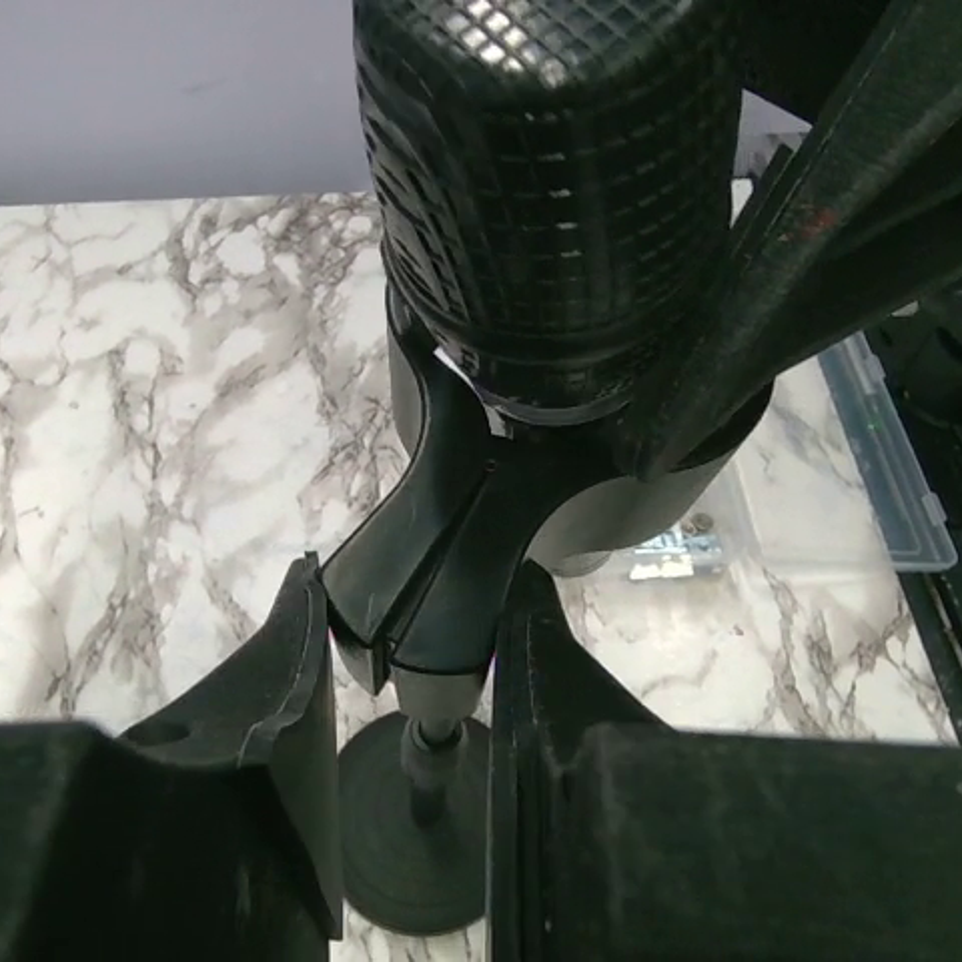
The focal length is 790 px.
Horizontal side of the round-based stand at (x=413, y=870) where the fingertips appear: right
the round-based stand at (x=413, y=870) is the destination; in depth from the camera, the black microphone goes farther
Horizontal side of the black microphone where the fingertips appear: left
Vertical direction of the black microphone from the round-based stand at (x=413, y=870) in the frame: up
